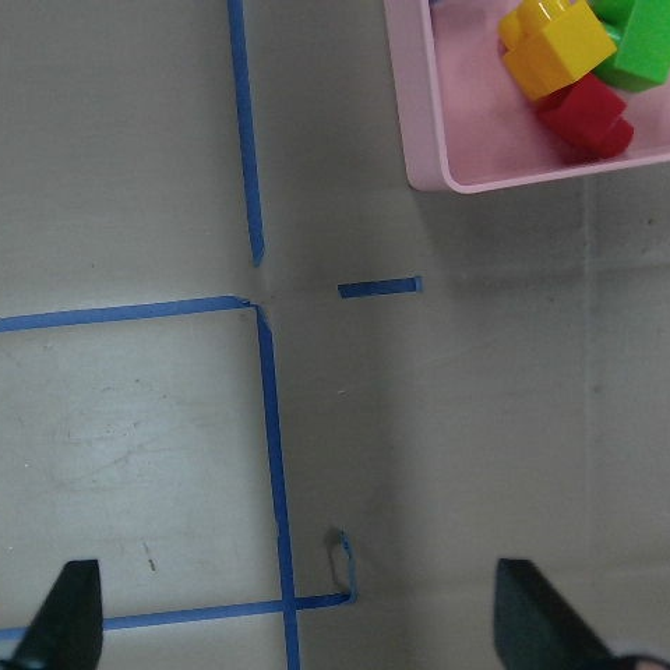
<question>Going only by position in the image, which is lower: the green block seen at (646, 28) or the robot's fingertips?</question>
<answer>The robot's fingertips</answer>
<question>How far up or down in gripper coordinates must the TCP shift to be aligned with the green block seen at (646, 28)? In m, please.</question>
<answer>Up: 0.227 meters</answer>
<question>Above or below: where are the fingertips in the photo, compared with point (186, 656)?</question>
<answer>Above</answer>
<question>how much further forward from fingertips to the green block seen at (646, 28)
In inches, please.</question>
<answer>11.2 inches</answer>
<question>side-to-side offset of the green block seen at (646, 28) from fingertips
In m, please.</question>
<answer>Right: 0.240 meters</answer>
